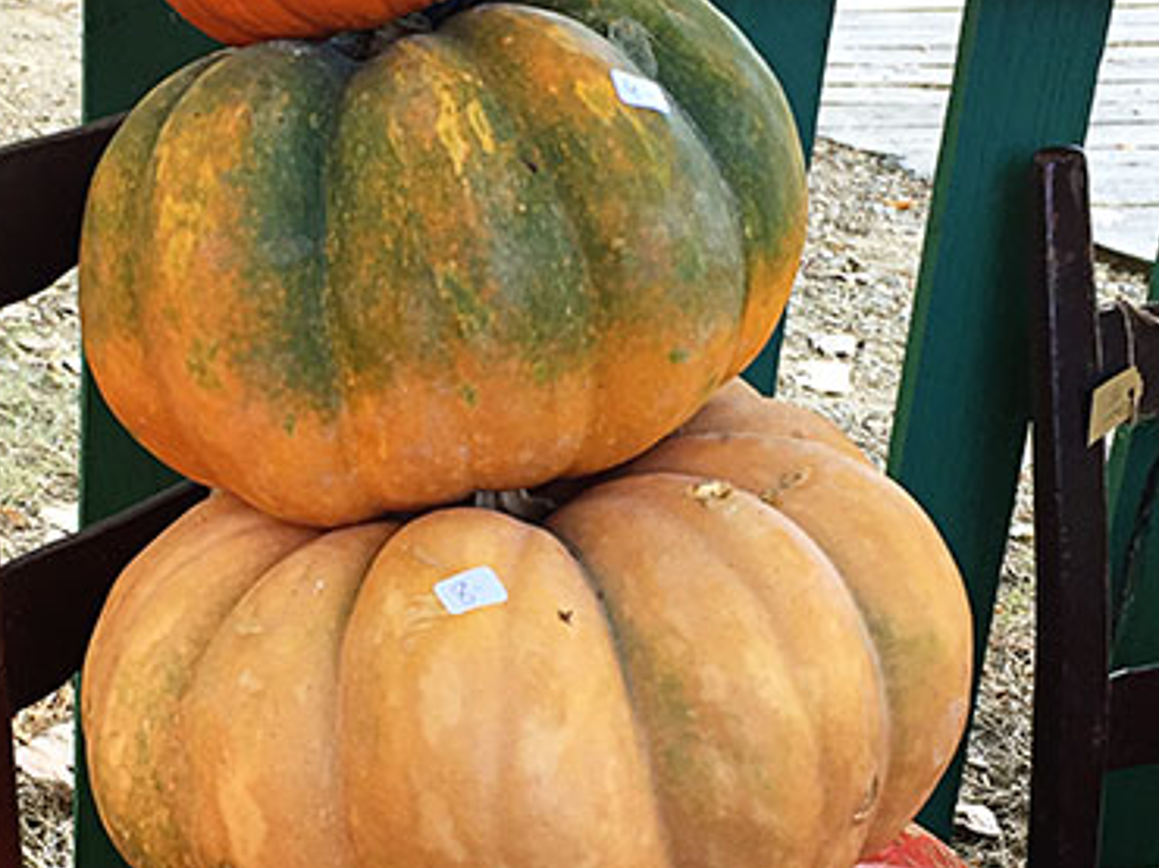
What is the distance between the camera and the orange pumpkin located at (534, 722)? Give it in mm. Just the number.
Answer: 1271
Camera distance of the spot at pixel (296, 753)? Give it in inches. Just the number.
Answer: 51.5
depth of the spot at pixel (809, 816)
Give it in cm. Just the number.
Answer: 131.2
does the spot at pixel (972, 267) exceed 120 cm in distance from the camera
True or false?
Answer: True
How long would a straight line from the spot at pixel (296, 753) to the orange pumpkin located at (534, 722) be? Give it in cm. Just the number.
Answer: 10.0
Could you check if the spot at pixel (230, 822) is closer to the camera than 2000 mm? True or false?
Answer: True
